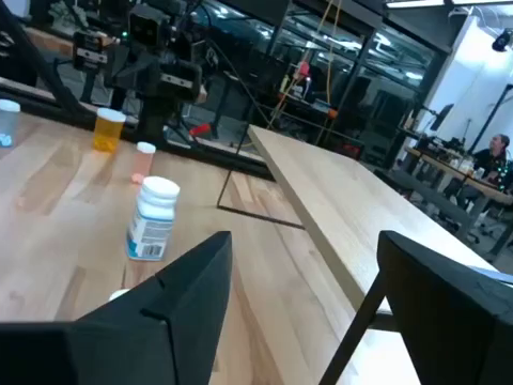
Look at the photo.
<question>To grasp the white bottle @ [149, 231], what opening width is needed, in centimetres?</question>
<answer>Probably around 4 centimetres.</answer>
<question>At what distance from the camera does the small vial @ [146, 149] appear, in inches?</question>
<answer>The small vial @ [146, 149] sits about 21 inches away.</answer>
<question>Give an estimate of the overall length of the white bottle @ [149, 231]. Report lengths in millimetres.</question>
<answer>Estimated 90 millimetres.</answer>
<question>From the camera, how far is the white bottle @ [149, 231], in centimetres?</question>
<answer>Roughly 36 centimetres from the viewpoint.</answer>
